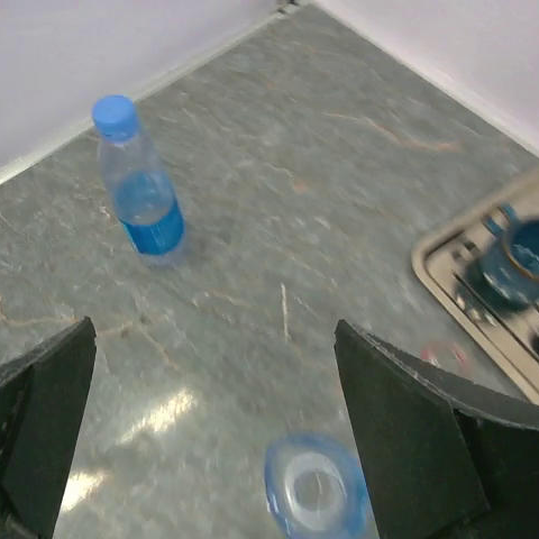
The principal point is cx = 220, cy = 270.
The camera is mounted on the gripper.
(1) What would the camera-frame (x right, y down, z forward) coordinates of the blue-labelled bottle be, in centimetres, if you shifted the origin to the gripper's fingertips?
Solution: (-6.8, -9.1, 23.6)
